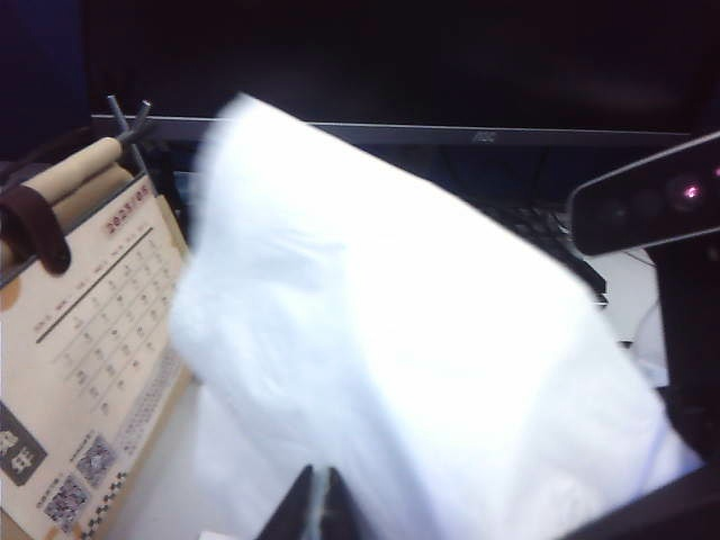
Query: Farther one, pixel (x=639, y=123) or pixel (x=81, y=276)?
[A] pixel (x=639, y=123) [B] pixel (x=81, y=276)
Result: A
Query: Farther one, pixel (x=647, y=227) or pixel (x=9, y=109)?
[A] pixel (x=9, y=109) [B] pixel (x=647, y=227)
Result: A
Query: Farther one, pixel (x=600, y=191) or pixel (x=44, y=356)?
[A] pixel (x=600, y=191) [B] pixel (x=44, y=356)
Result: B
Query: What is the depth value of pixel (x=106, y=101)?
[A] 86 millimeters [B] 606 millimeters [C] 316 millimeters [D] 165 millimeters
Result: C
